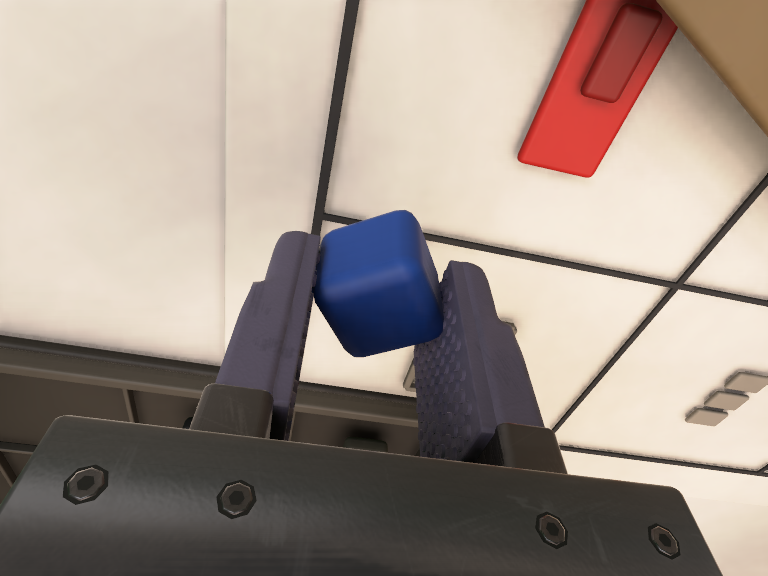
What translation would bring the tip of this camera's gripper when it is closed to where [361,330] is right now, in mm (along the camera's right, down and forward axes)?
(-2, 7, -20)

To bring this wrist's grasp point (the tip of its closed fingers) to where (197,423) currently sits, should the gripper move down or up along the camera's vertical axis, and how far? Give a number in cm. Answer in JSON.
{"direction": "down", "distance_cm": 1.8}

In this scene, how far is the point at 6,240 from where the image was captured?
0.683 feet

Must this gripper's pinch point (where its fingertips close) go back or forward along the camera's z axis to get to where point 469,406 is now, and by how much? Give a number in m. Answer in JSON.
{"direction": "back", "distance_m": 0.042}

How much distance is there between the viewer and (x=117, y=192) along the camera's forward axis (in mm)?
192

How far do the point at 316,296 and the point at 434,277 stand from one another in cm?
3.2

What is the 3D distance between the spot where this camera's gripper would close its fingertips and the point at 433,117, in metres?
0.079

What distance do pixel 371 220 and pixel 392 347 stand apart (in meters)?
0.033

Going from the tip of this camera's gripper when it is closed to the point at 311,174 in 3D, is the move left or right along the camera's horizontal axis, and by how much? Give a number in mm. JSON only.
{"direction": "left", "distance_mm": 26}

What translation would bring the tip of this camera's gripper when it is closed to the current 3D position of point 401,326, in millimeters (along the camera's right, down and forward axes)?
(8, 6, -21)

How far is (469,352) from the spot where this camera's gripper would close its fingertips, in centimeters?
4.2

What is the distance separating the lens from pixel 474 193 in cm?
18.8

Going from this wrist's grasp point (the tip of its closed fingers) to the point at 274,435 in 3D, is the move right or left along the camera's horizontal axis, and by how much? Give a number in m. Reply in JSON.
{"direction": "left", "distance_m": 0.017}

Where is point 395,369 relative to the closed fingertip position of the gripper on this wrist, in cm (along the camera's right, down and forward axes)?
(1.0, 4.4, 13.0)

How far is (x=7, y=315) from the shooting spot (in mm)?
239

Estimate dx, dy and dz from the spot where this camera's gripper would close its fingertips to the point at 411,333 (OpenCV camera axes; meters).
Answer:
(0.010, 0.008, -0.019)

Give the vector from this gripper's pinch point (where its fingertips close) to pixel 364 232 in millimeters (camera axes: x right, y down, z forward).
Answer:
(-2, -17, -17)

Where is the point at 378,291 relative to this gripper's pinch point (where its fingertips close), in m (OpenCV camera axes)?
(0.002, -0.002, -0.028)

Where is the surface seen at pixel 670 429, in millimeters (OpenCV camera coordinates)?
(191, 94, 302)

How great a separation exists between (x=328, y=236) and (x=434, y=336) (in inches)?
1.50
